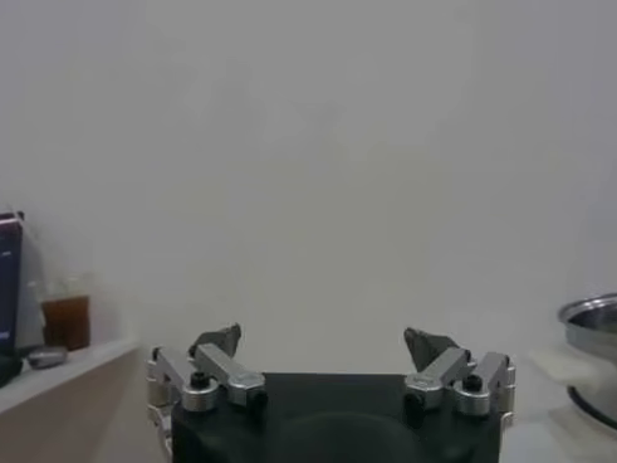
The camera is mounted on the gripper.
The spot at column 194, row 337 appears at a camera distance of 73cm.
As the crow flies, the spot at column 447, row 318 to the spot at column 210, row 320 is 41cm.
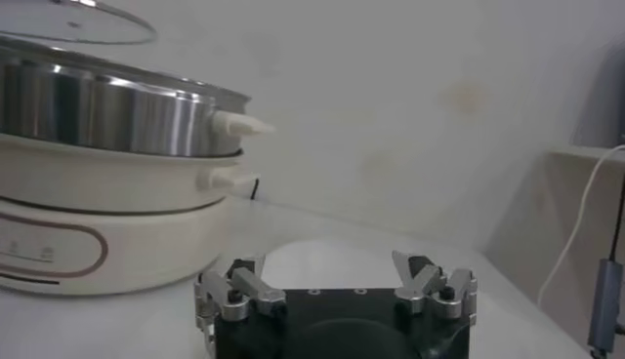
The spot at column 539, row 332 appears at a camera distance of 42cm.
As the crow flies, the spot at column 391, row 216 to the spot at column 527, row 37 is 46cm.
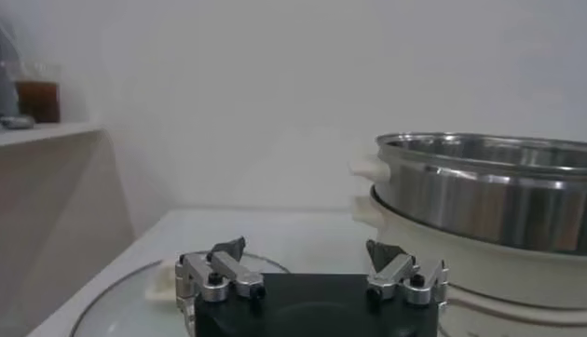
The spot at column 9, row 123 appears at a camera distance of 55cm.
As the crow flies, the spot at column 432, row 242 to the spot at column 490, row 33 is 58cm.
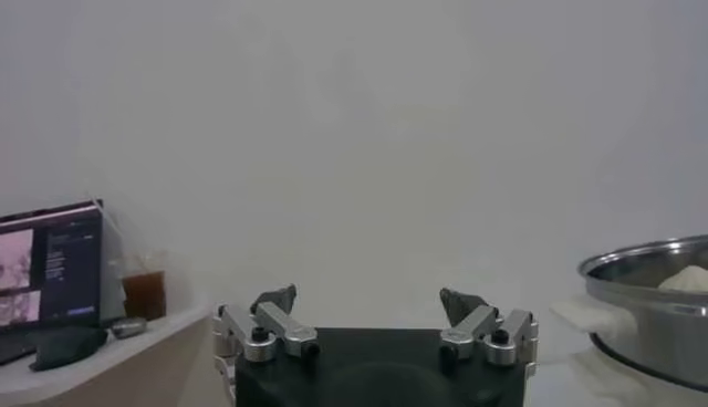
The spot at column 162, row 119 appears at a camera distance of 75cm.
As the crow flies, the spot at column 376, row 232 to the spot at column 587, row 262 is 36cm.
